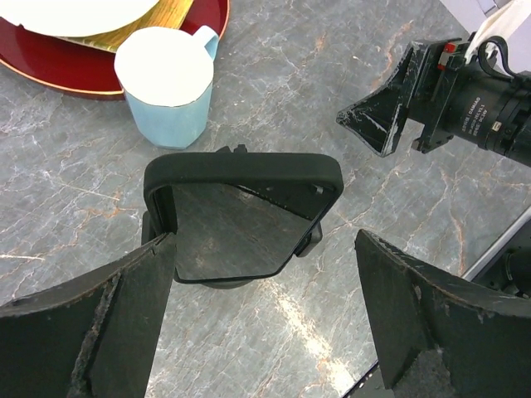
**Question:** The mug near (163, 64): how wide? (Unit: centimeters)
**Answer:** 7.6 centimeters

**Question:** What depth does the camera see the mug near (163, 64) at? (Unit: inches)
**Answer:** 11.1 inches

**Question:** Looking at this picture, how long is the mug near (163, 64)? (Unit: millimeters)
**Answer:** 112 millimeters

